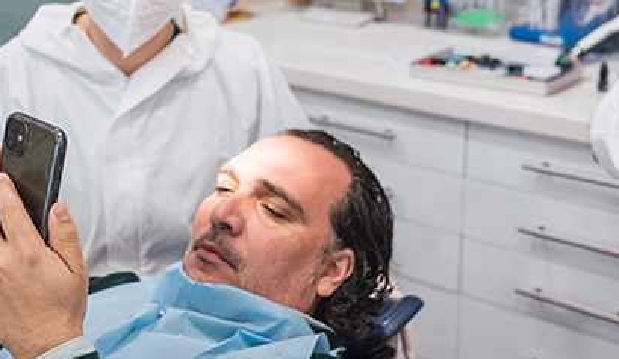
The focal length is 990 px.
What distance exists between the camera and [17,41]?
172 centimetres

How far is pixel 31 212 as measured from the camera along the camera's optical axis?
103 centimetres

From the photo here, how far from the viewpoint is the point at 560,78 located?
2.21 m

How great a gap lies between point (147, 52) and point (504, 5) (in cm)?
133

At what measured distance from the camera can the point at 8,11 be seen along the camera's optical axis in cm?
245

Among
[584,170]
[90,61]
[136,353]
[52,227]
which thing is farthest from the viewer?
[584,170]

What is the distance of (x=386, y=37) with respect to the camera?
2.81 meters

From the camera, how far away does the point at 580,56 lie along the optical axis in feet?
8.19

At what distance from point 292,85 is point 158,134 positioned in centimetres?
83

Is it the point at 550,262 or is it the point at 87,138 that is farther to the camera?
the point at 550,262

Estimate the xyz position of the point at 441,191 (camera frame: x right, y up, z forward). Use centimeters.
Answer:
(30, -3, 230)

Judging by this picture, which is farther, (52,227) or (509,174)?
(509,174)

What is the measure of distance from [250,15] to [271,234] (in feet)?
5.58

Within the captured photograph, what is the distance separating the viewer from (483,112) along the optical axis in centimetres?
215

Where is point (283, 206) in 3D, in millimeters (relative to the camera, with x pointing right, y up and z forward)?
(-39, -40, 1466)

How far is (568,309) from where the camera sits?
7.15 ft

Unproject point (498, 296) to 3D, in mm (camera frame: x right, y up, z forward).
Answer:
(430, -265, 2271)

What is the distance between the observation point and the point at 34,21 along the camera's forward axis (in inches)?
68.3

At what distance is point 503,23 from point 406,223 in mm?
737

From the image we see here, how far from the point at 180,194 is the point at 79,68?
28 centimetres

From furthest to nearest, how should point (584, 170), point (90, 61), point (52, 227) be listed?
point (584, 170)
point (90, 61)
point (52, 227)

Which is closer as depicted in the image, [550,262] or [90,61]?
[90,61]

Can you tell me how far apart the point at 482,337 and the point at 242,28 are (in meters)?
1.15
